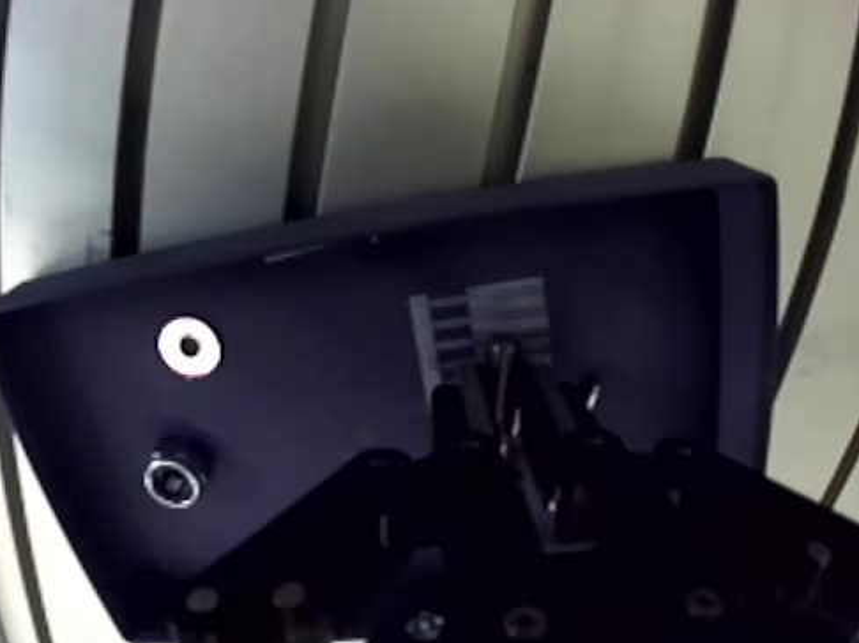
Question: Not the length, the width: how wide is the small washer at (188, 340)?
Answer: 1.8 cm

